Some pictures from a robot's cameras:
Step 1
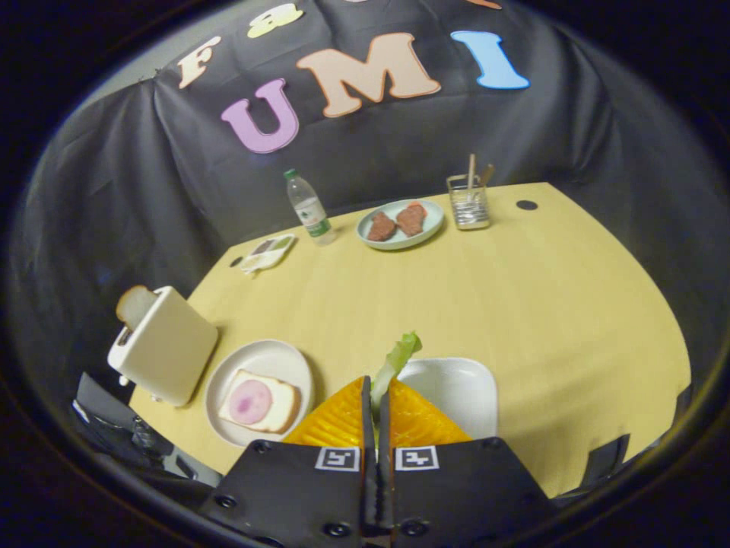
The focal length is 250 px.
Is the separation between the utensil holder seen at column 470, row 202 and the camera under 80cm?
yep
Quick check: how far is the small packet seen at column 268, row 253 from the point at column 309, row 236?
Roughly 14.1cm.
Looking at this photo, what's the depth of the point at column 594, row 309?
Around 25.6cm.
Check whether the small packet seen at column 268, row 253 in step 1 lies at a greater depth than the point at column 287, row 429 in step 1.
yep
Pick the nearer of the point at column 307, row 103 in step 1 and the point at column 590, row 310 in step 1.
the point at column 590, row 310 in step 1
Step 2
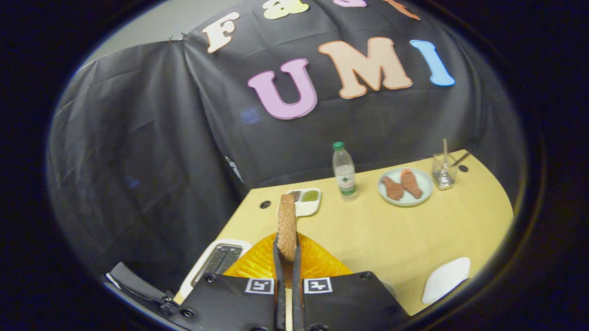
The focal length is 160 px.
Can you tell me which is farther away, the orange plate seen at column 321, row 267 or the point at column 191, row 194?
The point at column 191, row 194, by depth.
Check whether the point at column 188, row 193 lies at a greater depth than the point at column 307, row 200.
yep
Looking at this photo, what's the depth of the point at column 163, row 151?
Around 64.2cm.
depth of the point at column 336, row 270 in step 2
Depth: 7.9cm.
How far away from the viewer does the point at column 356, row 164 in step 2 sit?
Depth: 81.4cm.
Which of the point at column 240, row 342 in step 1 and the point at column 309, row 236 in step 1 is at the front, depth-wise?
The point at column 240, row 342 in step 1, by the look of it.
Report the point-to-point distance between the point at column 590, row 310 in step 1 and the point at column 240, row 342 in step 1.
That's roughly 62.8cm.
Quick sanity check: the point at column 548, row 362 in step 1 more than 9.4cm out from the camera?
yep
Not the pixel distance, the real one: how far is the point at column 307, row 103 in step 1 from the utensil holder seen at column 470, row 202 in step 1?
I'd say 67.0cm.
